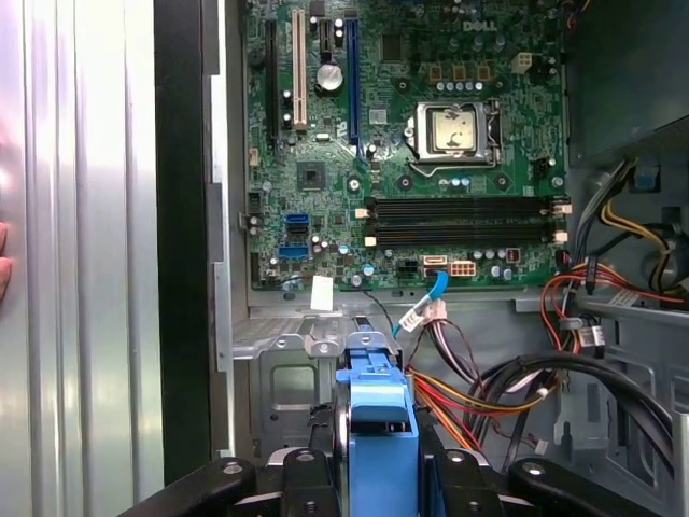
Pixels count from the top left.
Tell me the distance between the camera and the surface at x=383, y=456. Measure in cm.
~12.6 cm

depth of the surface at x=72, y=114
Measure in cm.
~33.9 cm

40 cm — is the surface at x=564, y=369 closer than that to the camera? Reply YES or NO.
YES

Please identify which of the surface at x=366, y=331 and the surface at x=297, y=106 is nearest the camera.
the surface at x=366, y=331

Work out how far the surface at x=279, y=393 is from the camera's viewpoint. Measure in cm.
~33.8 cm

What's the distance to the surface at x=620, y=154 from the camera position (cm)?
~30.1 cm

